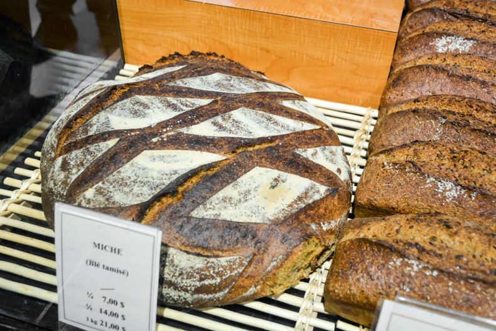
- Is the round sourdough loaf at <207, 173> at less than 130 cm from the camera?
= yes
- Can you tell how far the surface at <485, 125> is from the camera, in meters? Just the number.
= 0.789
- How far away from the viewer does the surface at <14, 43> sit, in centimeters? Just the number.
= 89.5
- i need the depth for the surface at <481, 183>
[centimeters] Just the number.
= 71.5
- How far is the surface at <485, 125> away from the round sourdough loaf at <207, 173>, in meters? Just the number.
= 0.363
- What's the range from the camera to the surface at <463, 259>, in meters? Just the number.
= 0.625
